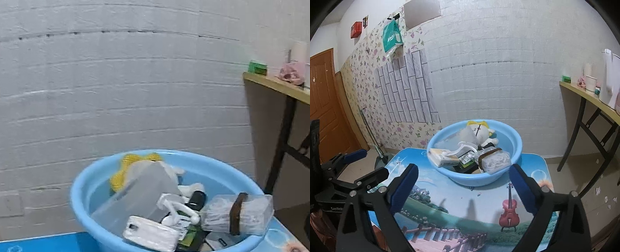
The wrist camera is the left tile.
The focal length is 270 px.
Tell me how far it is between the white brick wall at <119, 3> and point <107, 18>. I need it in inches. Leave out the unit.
2.2
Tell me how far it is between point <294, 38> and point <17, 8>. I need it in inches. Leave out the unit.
38.8
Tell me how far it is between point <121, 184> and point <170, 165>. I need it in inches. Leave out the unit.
4.0
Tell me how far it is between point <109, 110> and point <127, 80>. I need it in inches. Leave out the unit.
4.1
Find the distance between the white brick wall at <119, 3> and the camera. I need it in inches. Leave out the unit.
28.2
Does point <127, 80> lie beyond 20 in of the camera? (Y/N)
Y.
